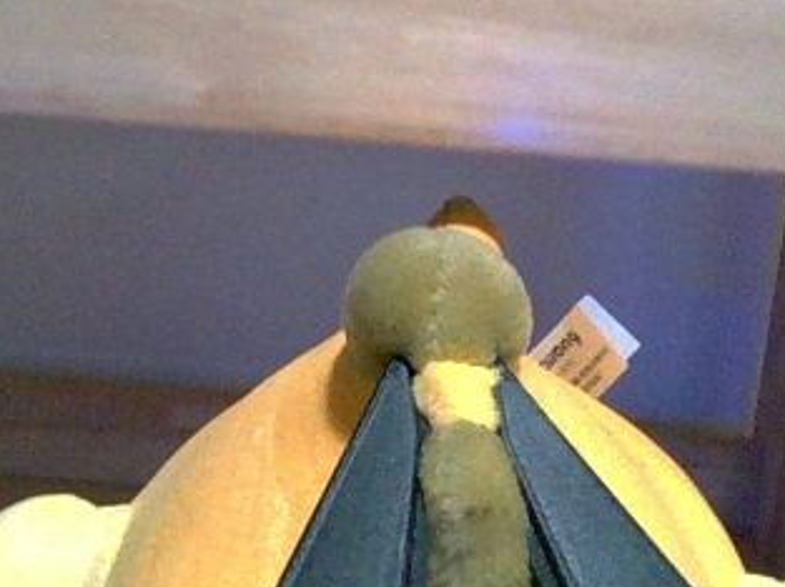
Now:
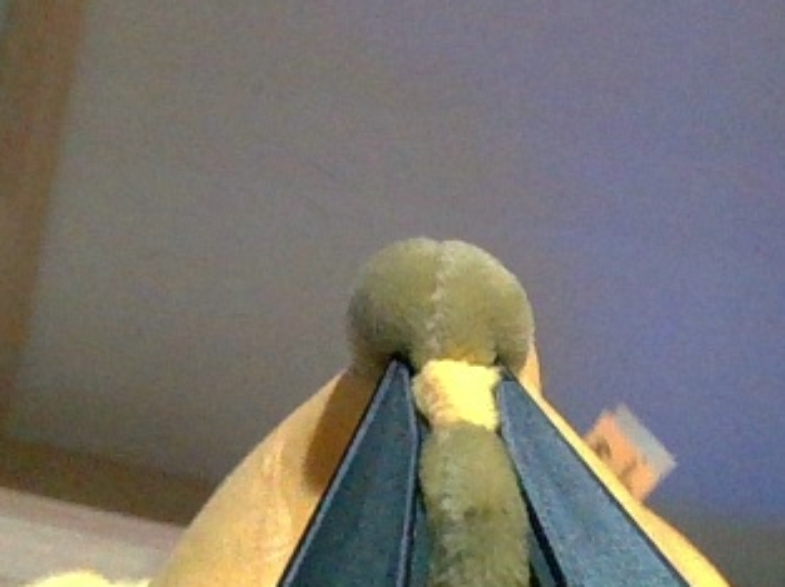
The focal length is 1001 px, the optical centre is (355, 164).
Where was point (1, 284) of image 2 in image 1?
out of view
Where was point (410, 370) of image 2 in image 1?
on the gripper
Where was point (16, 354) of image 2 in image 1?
out of view
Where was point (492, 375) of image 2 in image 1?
on the gripper
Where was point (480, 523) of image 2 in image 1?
on the gripper
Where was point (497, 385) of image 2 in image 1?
on the gripper
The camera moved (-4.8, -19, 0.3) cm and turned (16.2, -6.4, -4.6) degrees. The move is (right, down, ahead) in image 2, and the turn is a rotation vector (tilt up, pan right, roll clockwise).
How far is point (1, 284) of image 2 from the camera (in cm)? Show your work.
Match in image 1: out of view, so can't triangulate
Depth ≈ 58.3 cm
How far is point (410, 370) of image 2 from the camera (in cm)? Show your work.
Match in image 1: it moves with the camera, so can't triangulate
Depth ≈ 9.4 cm
